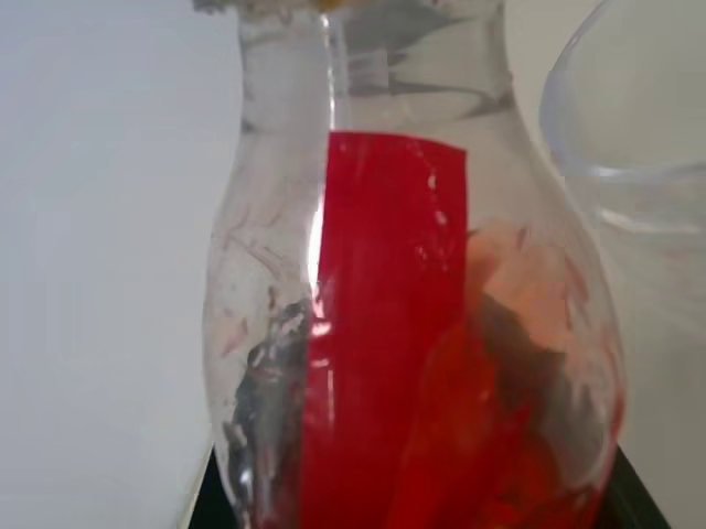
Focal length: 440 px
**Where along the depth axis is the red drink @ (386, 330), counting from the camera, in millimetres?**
83 millimetres

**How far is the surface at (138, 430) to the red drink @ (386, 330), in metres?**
0.444 metres

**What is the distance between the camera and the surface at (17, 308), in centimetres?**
38.8 centimetres

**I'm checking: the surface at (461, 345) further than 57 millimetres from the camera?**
yes

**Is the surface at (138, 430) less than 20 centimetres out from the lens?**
no

